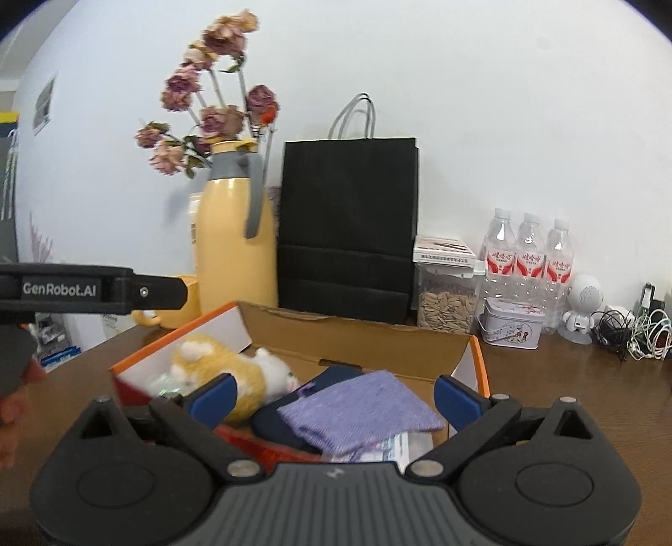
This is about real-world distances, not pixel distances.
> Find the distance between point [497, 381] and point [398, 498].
39.4 cm
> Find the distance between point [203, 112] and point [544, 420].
59.5 cm
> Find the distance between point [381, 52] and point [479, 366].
63.2 cm
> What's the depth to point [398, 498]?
4.7 cm
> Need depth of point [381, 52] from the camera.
49.8 cm
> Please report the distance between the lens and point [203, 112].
43.6 cm
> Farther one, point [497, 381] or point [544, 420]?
point [497, 381]
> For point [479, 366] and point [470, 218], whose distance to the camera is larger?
point [470, 218]
